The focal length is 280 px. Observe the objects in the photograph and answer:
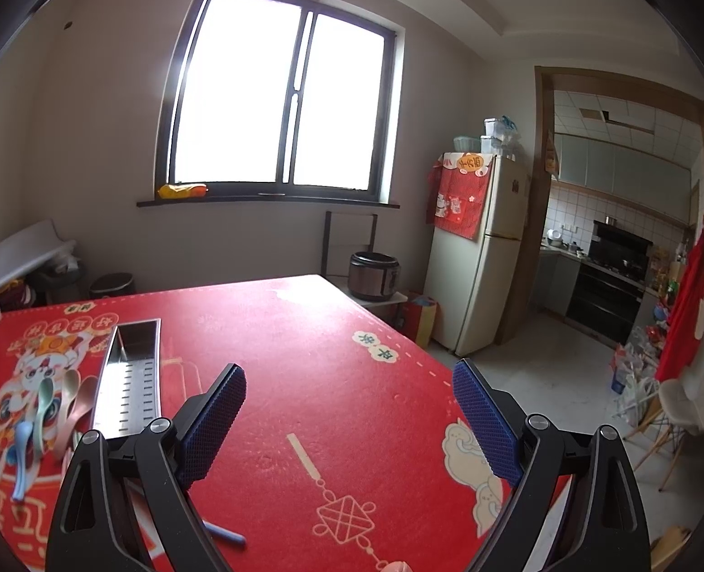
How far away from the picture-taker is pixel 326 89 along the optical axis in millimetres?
1424

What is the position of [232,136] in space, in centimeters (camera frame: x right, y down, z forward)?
(-63.7, -81.0, 125.4)

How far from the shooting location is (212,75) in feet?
3.421

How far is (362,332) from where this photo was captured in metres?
0.545

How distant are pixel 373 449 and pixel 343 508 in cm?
8.7

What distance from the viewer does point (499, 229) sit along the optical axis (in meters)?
1.542

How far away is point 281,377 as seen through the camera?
15.30 inches

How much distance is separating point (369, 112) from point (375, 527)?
202.1 cm

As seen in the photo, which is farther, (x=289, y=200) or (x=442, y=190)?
(x=442, y=190)

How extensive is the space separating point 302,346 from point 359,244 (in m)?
1.354

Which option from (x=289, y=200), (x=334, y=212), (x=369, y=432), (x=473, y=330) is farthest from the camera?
(x=473, y=330)

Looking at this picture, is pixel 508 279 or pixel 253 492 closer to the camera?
pixel 253 492

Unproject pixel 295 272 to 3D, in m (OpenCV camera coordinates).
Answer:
(-0.325, -0.077, 1.601)

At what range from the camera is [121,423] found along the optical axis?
22.9 centimetres

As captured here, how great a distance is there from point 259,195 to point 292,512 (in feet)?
4.574

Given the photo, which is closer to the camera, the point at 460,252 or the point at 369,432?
the point at 369,432

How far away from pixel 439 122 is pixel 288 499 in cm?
222.4

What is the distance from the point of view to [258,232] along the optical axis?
1.397m

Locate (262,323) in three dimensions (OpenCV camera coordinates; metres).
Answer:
(-0.177, 0.073, 0.534)

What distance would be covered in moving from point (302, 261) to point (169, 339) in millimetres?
1202

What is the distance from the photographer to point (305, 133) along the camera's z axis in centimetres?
146.8

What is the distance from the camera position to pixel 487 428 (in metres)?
0.077

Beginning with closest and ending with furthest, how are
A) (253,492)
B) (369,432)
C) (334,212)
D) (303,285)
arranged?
(253,492)
(369,432)
(303,285)
(334,212)
